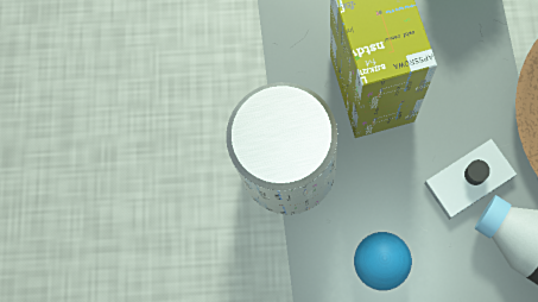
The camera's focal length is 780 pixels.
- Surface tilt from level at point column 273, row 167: 0°
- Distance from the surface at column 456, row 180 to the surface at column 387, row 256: 9.0 centimeters
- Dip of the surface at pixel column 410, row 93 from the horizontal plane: 90°
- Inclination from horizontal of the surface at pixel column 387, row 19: 0°
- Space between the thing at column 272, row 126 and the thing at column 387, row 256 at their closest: 4.4 centimeters
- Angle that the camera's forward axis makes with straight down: 14°
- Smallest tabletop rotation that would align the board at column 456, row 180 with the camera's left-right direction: 31°
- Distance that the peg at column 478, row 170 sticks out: 1.6 centimeters
